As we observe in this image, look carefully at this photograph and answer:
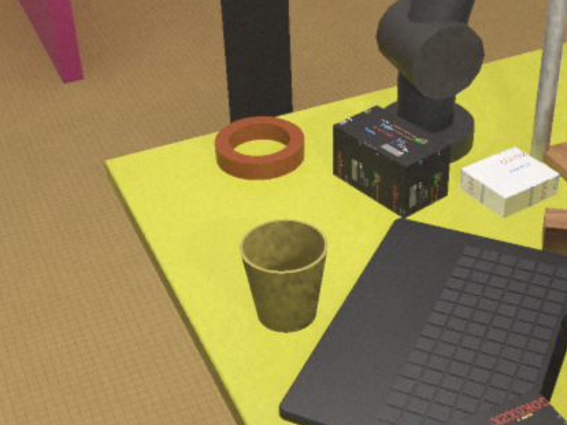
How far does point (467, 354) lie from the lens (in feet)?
2.991

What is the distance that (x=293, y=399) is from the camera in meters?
0.874

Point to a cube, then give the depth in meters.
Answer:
(562,231), 1.025 meters

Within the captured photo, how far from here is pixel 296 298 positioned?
36.59 inches

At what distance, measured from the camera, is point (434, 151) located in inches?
42.82

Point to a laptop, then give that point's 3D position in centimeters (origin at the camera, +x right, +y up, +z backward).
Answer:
[444,331], at (15.2, -11.2, -93.9)

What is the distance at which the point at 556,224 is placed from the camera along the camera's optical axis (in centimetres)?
103.0

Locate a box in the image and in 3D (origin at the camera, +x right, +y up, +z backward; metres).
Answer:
(391, 161), at (0.118, 0.056, -1.082)

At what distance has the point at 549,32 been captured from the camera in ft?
3.589

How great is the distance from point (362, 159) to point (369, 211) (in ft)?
0.196

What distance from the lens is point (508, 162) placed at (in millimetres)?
1140

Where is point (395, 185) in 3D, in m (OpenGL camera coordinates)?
(0.123, 0.030, -1.094)

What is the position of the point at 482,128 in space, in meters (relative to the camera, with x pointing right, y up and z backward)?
(0.253, 0.107, -1.260)

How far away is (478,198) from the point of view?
1.125m

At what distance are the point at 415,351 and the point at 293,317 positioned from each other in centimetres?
12.0
